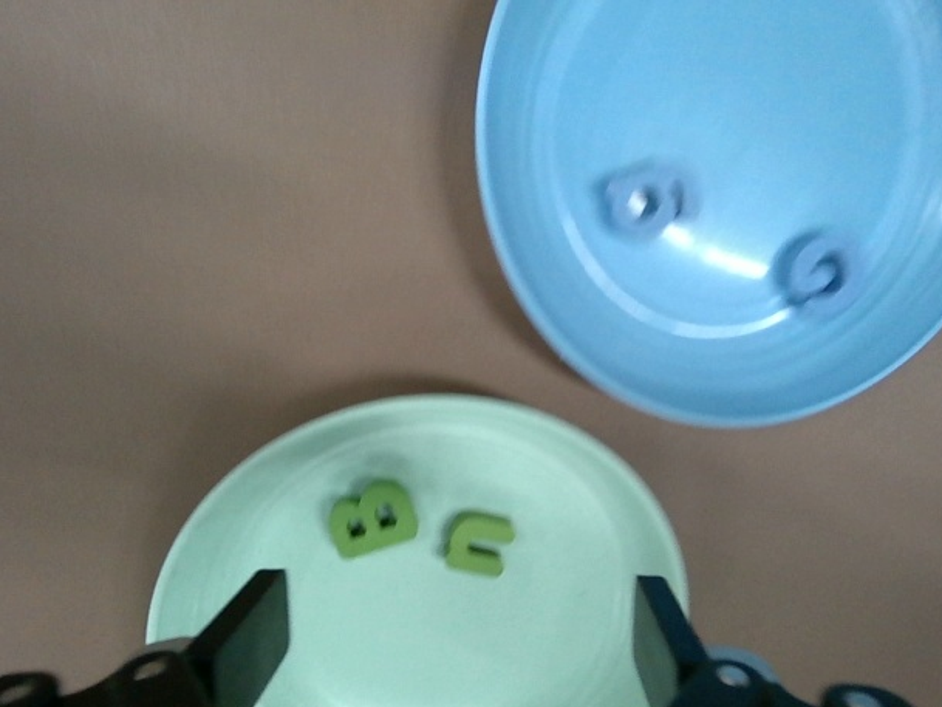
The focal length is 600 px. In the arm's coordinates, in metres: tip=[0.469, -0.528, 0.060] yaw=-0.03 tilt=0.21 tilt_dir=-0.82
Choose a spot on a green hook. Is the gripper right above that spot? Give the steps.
Green hook: pixel (474, 543)
Spot straight below the gripper: (447, 509)
Error right in the image: about 0.009 m
Error up in the image: about -0.016 m
Image right, in the arm's axes = (cos(yaw), sin(yaw)) = (cos(-0.03), sin(-0.03)) = (1.000, -0.030)
Image up, in the arm's axes = (-sin(yaw), cos(yaw)) = (0.030, 1.000)
Move = error right * image right + error up * image up = 0.009 * (1.000, -0.030) + (-0.016) * (0.030, 1.000) = (0.009, -0.016) m
Target = tip + move = (0.469, -0.528) + (0.009, -0.016) = (0.478, -0.544) m
Length of the move = sqrt(0.009^2 + (-0.016)^2) = 0.018 m
Lined up (within 0.02 m)? 0.018 < 0.02, so yes
